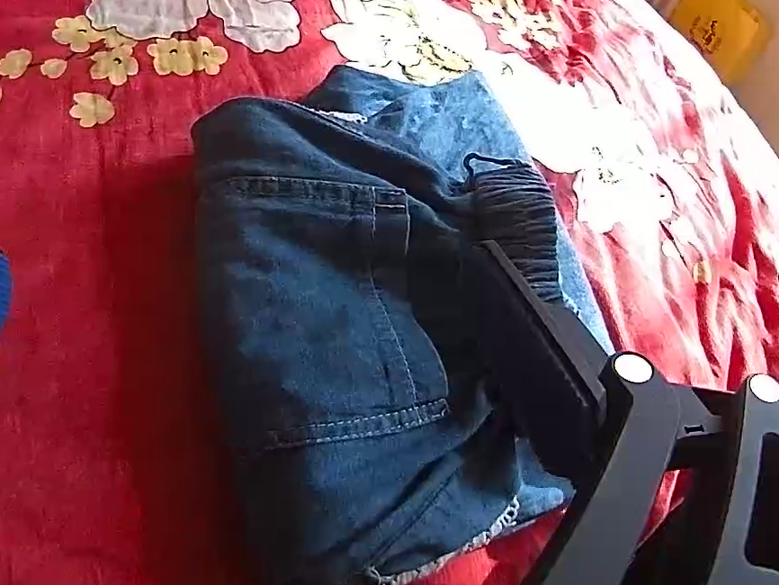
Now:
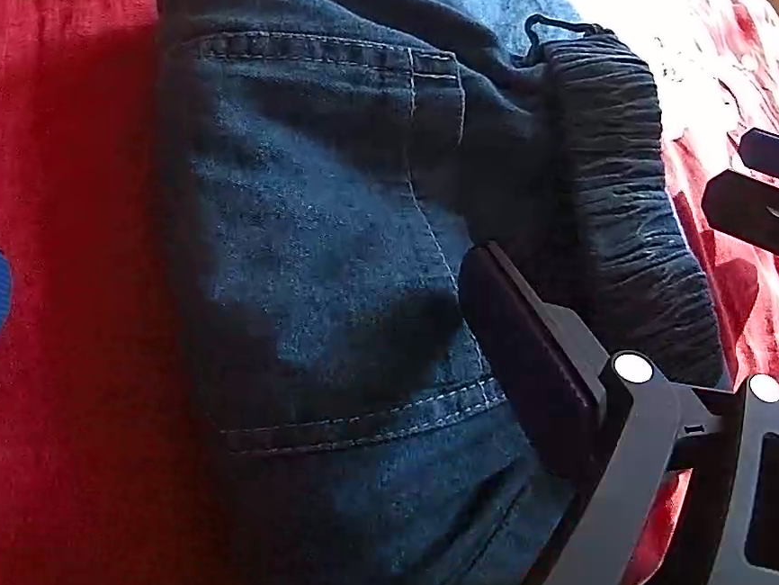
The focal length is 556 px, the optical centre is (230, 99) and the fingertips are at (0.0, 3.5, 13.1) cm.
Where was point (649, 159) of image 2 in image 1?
[545, 259]
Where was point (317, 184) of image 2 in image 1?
[308, 280]
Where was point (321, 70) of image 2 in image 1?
[312, 204]
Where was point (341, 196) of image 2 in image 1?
[325, 288]
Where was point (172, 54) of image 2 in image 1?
[208, 192]
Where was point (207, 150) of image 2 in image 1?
[235, 258]
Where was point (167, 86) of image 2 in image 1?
[207, 214]
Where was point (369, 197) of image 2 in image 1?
[343, 289]
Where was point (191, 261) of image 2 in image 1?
[225, 330]
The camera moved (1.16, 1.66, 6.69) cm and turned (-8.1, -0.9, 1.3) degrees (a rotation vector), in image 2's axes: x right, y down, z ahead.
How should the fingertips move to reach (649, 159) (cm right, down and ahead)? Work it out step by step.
Same point in image 1: (545, 259)
Lens distortion: too large to triangulate
Depth by eye ≈ 11.8 cm
Right of the camera ≈ 11.4 cm
Down from the camera ≈ 1.6 cm
Offset = (right, down, depth) - fingertips = (11.4, 1.6, 11.8) - (0.0, 3.5, 13.1) = (11.4, -1.9, -1.3) cm
Between the fingers? no
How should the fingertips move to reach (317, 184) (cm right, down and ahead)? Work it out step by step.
Same point in image 1: (308, 280)
Lens distortion: too large to triangulate
Depth by eye ≈ 12.5 cm
Right of the camera = (x - centre x) * depth / focal length = (317 - 230) * 12.5 / 556 = 2.0 cm
Down from the camera = (y - centre y) * depth / focal length = (184 - 99) * 12.5 / 556 = 1.9 cm
Offset = (right, down, depth) - fingertips = (2.0, 1.9, 12.5) - (0.0, 3.5, 13.1) = (2.0, -1.6, -0.6) cm
Between the fingers? maybe
